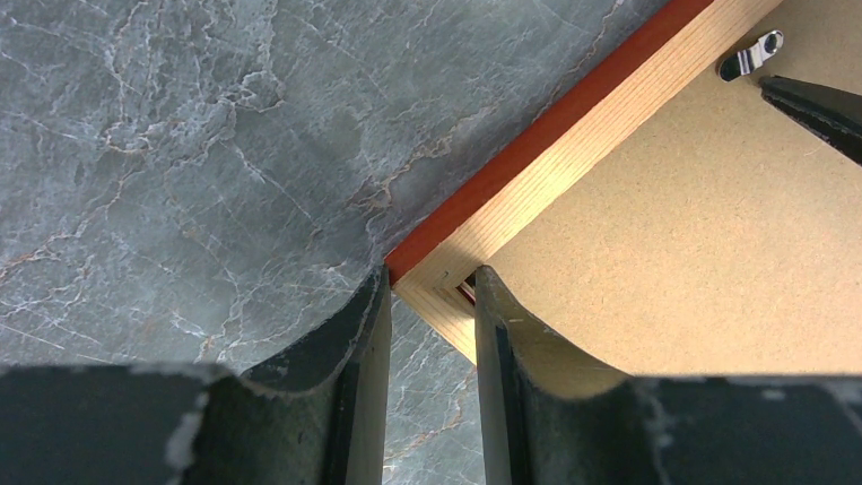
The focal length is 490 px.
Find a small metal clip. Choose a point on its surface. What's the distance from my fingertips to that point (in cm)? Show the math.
Where the fingertips would meet: pixel (435, 276), depth ≈ 14.9 cm
Small metal clip: pixel (745, 61), depth ≈ 14.4 cm
Ahead = object depth − fingertip depth = 14.4 − 14.9 = -0.5 cm
Right of the fingertips ≈ 9.2 cm
Down from the fingertips ≈ -6.4 cm
Total distance = √(ahead² + right² + down²) = √((-0.5)² + 9.2² + (-6.4)²) = 11.2 cm
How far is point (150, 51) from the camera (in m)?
0.12
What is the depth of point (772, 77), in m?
0.14
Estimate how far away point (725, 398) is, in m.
0.03
